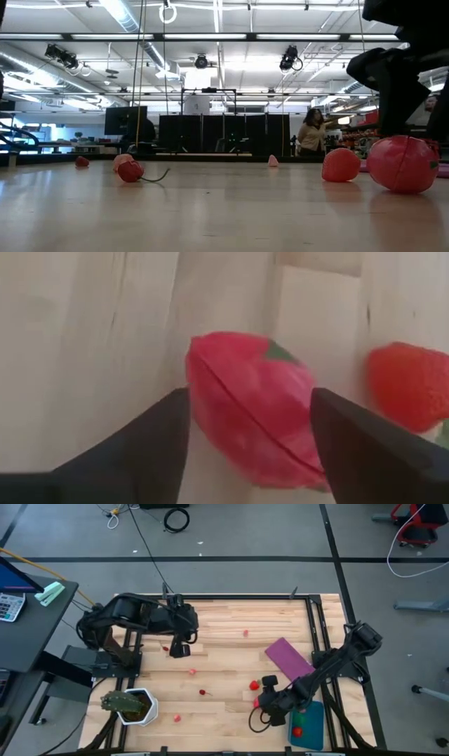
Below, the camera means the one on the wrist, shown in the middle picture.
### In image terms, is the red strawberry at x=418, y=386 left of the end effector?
nope

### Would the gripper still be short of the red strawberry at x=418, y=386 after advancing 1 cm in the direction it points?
yep

